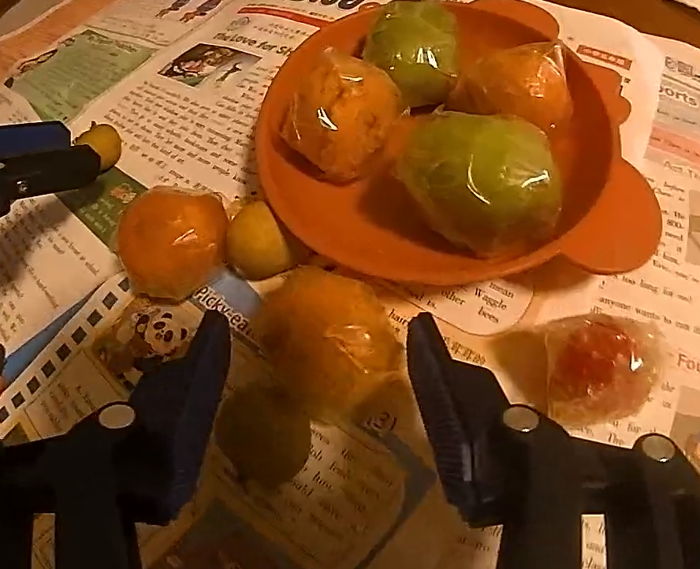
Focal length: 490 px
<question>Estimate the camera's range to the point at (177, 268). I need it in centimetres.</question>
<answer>14.5 centimetres</answer>
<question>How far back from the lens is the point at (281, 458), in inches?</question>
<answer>4.7 inches</answer>
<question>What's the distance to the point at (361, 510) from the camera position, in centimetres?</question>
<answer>12.3 centimetres</answer>
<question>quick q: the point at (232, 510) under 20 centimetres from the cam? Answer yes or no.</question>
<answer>Yes</answer>
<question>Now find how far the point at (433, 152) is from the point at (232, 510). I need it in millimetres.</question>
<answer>120 millimetres</answer>
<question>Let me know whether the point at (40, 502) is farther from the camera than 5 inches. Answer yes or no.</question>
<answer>No</answer>
